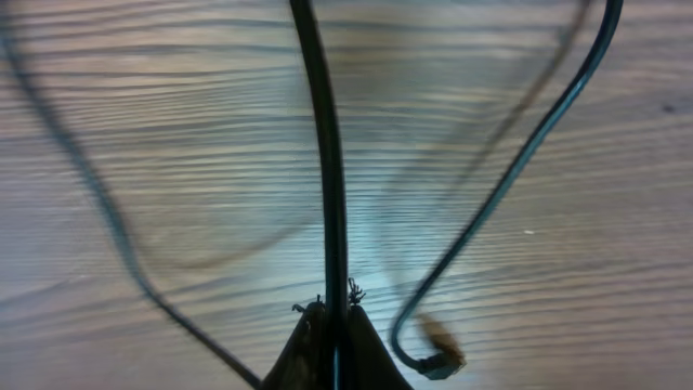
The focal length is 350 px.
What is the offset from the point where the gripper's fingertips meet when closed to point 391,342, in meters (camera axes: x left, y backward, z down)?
(-0.031, -0.127, 0.060)

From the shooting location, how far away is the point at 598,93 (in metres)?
0.147

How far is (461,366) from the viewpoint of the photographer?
0.754 feet

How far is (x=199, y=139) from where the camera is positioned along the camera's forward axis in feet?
0.535

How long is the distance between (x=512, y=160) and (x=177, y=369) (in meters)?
0.251

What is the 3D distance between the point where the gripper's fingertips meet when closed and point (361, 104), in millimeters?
94

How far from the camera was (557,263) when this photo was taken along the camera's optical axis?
0.188 m

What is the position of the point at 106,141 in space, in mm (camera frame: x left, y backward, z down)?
(112, -165, -25)

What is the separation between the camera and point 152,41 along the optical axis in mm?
144

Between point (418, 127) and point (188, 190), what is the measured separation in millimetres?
116

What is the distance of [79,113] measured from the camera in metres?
0.159

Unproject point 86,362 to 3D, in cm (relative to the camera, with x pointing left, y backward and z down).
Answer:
(18.0, -24.3, 11.8)

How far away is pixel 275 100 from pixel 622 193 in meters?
0.170

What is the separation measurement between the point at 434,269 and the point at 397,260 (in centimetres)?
2.1

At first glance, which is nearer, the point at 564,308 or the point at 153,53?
the point at 153,53

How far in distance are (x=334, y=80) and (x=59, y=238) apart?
176mm

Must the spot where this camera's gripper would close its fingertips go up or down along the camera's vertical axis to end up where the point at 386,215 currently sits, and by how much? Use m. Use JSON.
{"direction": "up", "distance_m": 0.024}

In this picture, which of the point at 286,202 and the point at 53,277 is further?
the point at 53,277

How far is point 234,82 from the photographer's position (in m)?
0.151

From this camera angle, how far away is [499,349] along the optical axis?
221 mm

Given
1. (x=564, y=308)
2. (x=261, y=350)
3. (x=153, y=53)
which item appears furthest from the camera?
(x=261, y=350)

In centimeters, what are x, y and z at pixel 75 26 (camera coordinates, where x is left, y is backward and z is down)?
(11.0, -14.3, -6.8)

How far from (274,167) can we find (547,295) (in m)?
0.168

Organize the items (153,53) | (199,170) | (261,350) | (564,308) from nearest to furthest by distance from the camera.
(153,53) → (199,170) → (564,308) → (261,350)

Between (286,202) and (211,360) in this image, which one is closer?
(286,202)

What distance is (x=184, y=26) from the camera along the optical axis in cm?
14.1

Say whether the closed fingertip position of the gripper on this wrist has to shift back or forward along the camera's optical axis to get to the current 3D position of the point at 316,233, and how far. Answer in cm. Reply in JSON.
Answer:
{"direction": "forward", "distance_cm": 9.0}
